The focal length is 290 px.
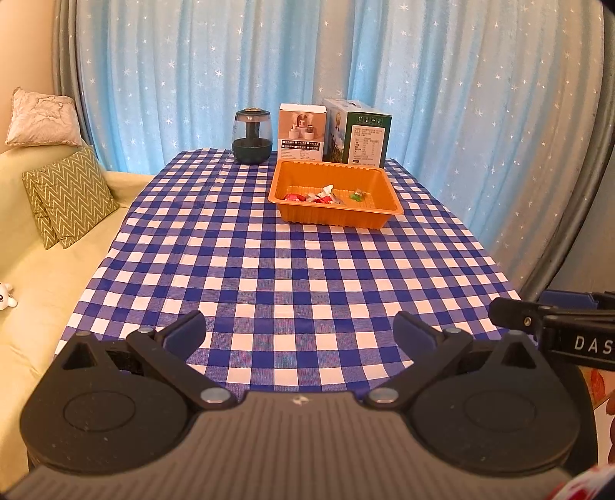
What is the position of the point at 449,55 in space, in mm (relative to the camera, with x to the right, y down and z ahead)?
(544, -681, 771)

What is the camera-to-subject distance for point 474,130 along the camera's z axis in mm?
893

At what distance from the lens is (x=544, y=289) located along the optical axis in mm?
1058

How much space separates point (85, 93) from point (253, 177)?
1187mm

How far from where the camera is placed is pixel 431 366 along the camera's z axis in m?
0.069

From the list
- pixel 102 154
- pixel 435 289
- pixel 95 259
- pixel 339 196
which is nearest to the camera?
pixel 435 289

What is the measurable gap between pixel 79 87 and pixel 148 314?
1472 mm

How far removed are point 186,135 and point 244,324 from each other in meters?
1.073

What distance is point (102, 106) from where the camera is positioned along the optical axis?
109.4cm

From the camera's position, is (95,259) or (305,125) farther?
(95,259)

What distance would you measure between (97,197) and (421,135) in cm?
144.1

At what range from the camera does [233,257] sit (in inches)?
19.61

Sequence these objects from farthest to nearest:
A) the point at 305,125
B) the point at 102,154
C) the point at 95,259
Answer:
the point at 102,154, the point at 95,259, the point at 305,125

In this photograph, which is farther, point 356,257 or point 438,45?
point 438,45

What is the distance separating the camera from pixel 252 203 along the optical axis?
25.58 inches

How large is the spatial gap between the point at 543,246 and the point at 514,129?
572 millimetres

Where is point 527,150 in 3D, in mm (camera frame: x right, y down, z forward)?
(977, -396, 893)

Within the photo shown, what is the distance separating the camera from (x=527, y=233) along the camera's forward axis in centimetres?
106.0

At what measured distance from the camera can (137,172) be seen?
1310 mm

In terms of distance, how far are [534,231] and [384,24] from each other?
111.2 centimetres

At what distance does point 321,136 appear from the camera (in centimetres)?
78.0

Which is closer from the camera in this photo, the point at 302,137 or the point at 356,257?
the point at 356,257

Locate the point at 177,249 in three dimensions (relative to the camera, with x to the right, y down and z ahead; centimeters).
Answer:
(-22.7, 1.2, 49.9)
